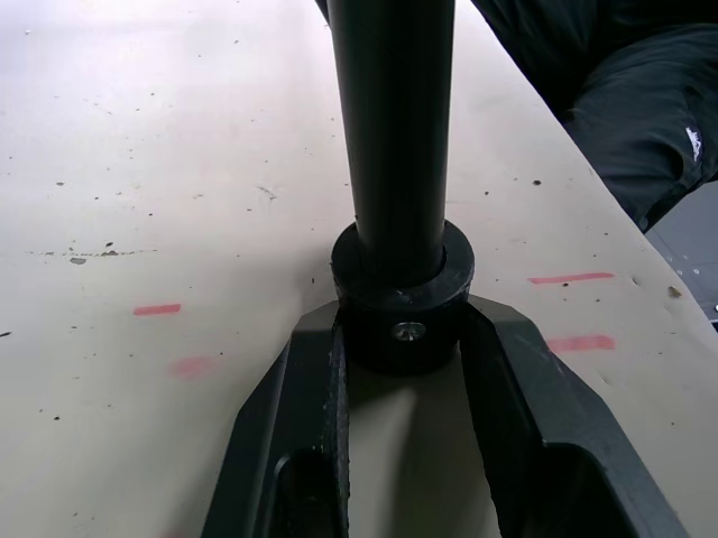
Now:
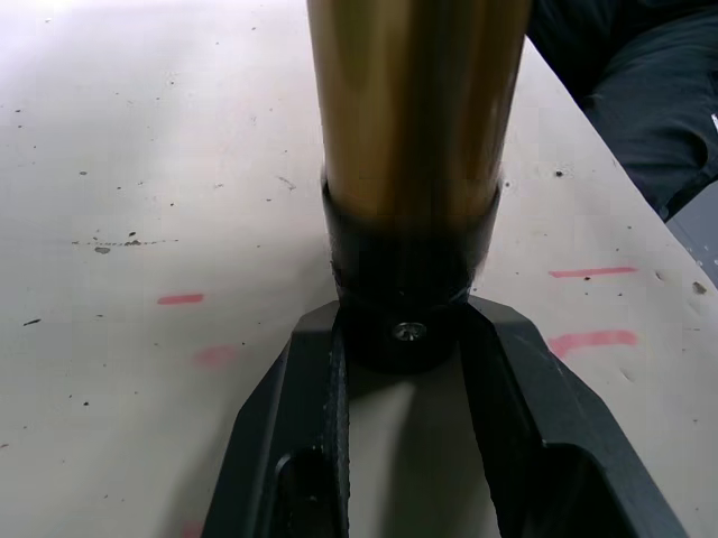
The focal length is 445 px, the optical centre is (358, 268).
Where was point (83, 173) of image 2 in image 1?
[60, 183]
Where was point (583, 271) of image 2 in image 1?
[562, 278]
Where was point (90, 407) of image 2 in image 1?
[62, 422]
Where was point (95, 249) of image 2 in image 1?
[71, 260]
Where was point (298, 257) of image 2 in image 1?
[279, 266]
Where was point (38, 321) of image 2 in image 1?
[9, 333]
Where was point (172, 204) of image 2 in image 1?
[150, 214]
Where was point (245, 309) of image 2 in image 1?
[223, 320]
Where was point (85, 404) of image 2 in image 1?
[56, 418]
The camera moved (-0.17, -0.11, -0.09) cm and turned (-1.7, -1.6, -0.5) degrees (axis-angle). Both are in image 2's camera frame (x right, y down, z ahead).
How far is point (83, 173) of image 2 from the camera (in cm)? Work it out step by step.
Same point in image 1: (60, 183)
Lens distortion: small
Without the rotation = (60, 183) rotated by (1.7, 1.6, 0.5) degrees = (77, 168)
Disparity in x = 77 - 83 = -6 px, too small to triangulate
Estimated depth ≈ 14.7 cm
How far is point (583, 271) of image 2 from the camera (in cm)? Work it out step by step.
Same point in image 1: (562, 278)
Lens distortion: small
Without the rotation = (562, 278) rotated by (1.7, 1.6, 0.5) degrees = (577, 267)
Disparity in x = 577 - 583 = -6 px, too small to triangulate
Estimated depth ≈ 11.7 cm
